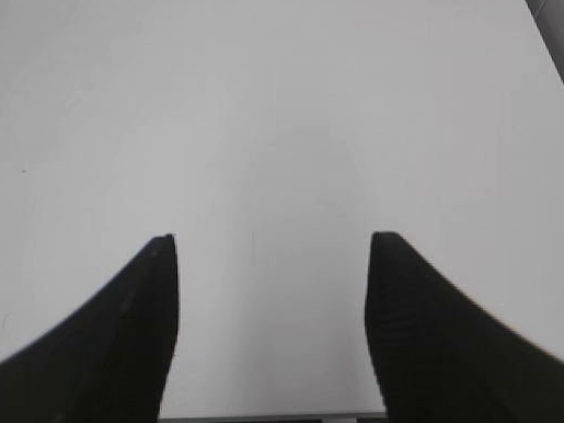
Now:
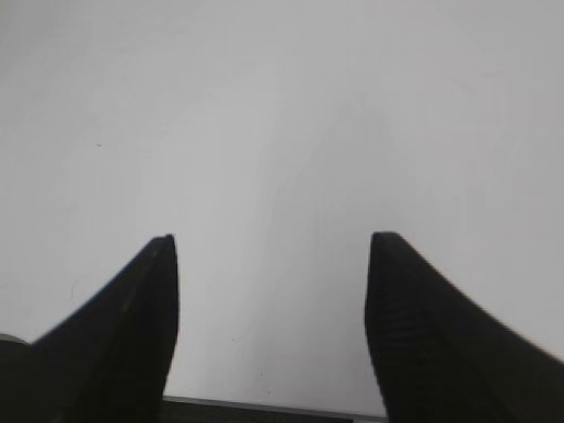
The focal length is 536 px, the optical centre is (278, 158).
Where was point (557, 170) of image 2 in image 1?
[482, 155]
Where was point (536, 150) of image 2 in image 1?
[460, 138]
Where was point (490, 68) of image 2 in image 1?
[412, 62]
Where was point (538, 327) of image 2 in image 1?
hidden
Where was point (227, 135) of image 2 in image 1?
[159, 148]
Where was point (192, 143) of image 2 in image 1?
[123, 159]
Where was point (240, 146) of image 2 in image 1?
[173, 158]
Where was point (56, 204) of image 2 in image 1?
out of view
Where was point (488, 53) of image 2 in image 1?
[410, 47]
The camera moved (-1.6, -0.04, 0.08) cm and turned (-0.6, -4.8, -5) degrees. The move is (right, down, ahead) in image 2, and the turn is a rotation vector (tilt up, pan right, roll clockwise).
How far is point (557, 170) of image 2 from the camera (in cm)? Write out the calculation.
Match in image 1: (482, 155)
Lens distortion: small
Corrected for the turn = (482, 155) rotated by (0.6, 4.8, 5) degrees = (535, 170)
Disparity in x = 535 - 557 = -22 px
Pixels from centre = 535 - 278 = 257 px
Depth = (focal length × move right - pixels from centre × move ahead) / disparity = (536 × (-1.6) - 257 × 0.08) / (-22) = (-857.6 - 20.56) / (-22) = -878.16 / (-22) = 39.9 cm
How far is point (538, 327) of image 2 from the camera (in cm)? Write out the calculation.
Match in image 1: hidden, so can't triangulate
Depth ≈ 33.7 cm
